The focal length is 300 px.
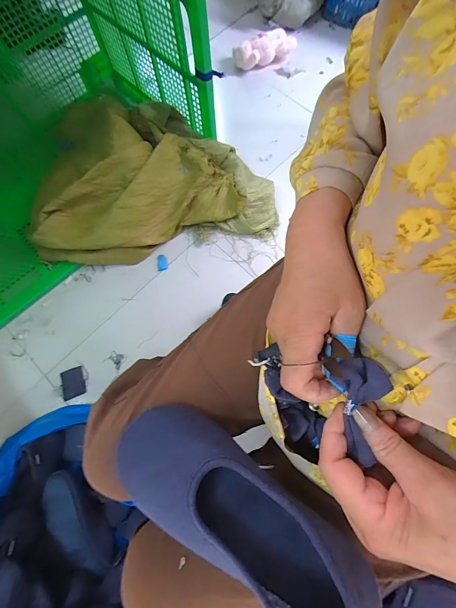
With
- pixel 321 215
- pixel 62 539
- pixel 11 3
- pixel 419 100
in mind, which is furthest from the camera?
pixel 11 3

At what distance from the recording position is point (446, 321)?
0.513ft

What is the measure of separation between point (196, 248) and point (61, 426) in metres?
0.582

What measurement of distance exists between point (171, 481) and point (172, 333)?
0.598m

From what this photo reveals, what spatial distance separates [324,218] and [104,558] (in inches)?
31.67

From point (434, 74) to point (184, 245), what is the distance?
2.643 feet

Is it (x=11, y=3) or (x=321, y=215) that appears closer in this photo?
(x=321, y=215)

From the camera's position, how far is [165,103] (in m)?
1.002

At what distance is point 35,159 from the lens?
3.424 feet

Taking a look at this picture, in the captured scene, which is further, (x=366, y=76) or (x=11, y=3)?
(x=11, y=3)

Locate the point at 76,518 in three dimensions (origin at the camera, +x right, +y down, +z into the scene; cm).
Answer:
(-33.5, 47.2, 66.5)

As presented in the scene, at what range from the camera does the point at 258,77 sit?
1.143 metres

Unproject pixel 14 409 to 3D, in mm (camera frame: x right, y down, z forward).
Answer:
(-561, 276, 792)

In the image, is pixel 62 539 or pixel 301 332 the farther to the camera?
pixel 62 539

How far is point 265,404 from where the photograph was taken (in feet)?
0.984

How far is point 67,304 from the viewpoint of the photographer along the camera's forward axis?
888mm

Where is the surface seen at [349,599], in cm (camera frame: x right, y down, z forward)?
(8.4, 20.6, 21.0)

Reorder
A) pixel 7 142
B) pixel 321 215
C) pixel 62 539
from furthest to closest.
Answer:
pixel 7 142, pixel 62 539, pixel 321 215

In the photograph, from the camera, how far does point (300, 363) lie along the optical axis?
0.672 feet

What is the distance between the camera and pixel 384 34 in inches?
8.21

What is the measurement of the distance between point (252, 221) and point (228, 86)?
603mm

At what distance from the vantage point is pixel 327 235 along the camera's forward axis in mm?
237

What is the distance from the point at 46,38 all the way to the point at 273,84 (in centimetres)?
76.1
